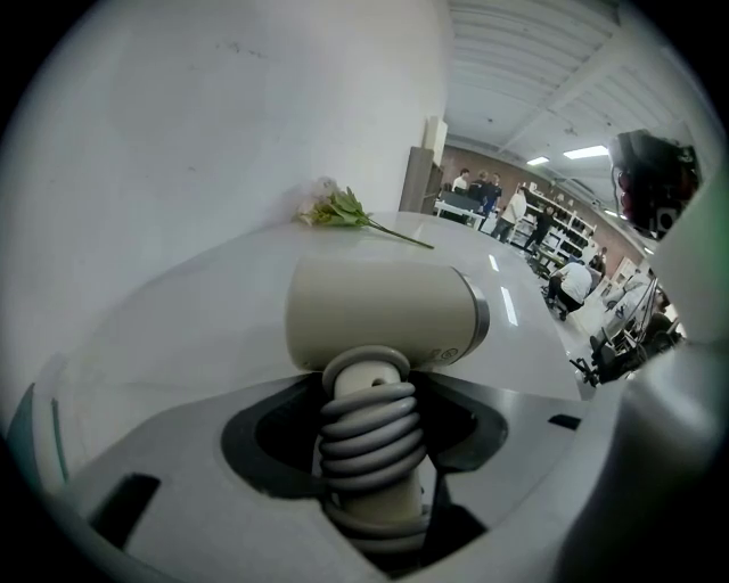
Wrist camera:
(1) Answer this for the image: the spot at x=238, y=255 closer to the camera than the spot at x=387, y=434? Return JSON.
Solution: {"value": false}
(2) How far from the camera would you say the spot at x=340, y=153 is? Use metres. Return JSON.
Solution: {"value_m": 0.389}
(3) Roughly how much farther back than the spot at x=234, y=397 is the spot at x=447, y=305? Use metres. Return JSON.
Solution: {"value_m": 0.038}
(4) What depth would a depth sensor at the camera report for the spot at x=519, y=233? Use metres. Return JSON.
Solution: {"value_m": 3.811}
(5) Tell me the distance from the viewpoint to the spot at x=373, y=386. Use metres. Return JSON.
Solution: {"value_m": 0.084}
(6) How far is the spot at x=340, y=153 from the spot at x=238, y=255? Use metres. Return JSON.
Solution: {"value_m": 0.382}
